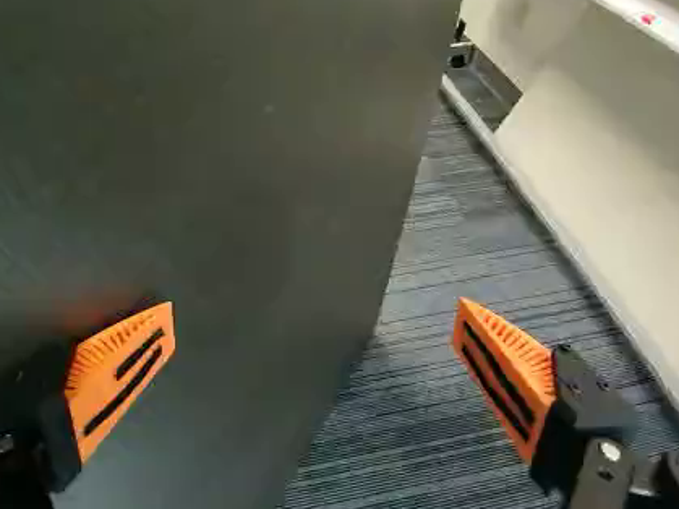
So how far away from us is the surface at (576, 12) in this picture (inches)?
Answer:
49.3 inches
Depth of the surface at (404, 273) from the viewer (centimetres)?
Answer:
118.6 centimetres
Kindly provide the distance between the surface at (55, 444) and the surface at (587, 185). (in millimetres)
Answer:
1335 millimetres
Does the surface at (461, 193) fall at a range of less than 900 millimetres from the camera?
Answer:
Nope
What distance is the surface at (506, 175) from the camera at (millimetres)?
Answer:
1451 millimetres
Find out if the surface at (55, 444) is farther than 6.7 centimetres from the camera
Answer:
Yep
